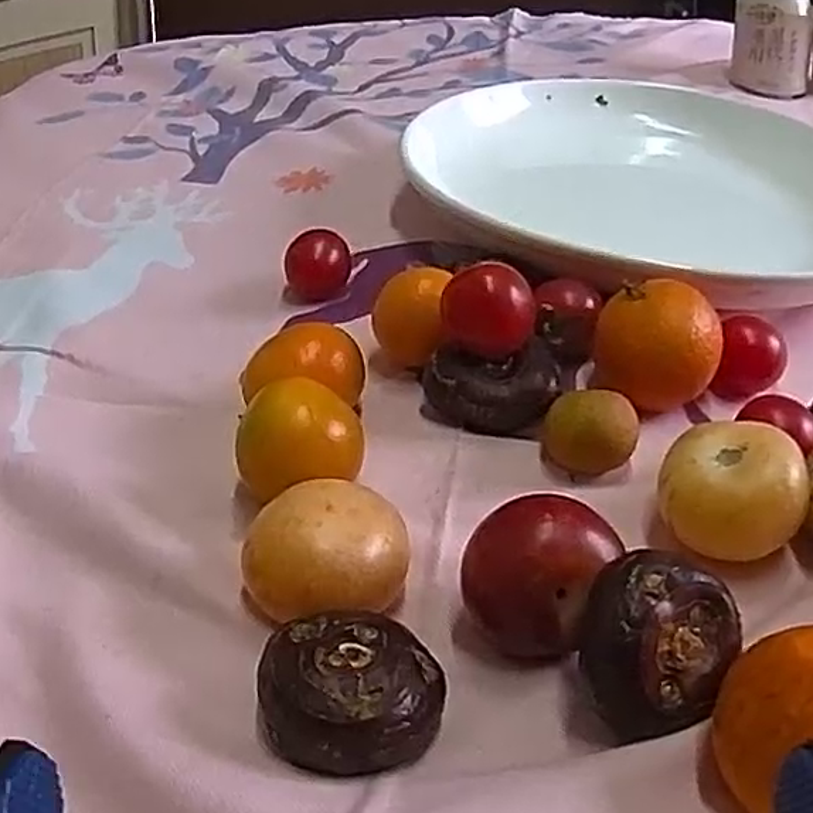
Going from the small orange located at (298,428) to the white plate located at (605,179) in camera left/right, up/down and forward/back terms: 13 centimeters to the right, 15 centimeters up and 19 centimeters forward.
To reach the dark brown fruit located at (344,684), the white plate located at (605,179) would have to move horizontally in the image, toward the left.
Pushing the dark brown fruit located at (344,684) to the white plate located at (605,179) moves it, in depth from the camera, farther
